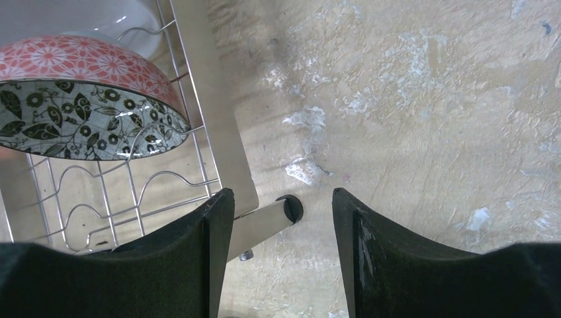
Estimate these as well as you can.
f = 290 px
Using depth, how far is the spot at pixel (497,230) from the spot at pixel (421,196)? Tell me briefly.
That's roughly 4.4 cm.
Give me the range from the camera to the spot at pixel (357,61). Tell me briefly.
The depth is 19.1 cm.
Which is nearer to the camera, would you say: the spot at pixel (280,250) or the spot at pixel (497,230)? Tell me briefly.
The spot at pixel (497,230) is the nearer one.
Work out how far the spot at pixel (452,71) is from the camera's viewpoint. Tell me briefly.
16.7 cm, roughly.
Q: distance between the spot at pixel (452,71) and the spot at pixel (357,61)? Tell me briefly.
approx 5.7 cm
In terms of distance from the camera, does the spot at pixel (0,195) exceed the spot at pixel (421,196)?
Yes.
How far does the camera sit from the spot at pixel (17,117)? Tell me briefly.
The camera is 18.4 cm from the spot at pixel (17,117).
